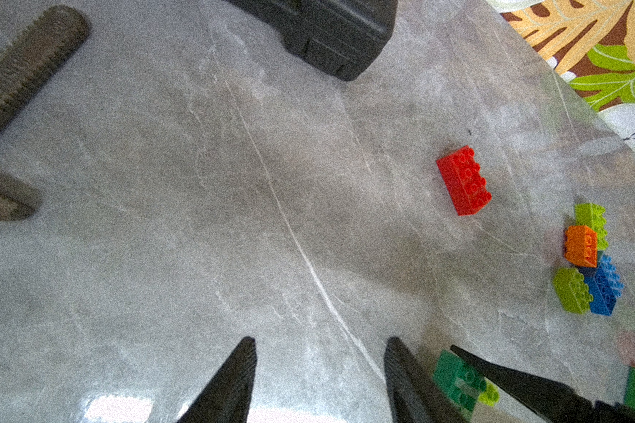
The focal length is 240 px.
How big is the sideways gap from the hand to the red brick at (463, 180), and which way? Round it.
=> 15 cm right
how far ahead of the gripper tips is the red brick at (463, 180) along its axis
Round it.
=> 18 cm
